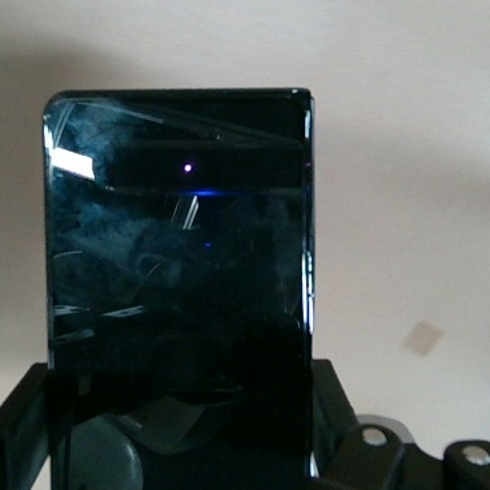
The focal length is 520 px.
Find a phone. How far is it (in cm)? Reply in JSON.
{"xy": [180, 229], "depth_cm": 13.4}
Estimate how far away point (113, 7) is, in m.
0.224
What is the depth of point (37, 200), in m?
0.244
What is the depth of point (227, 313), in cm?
13.5
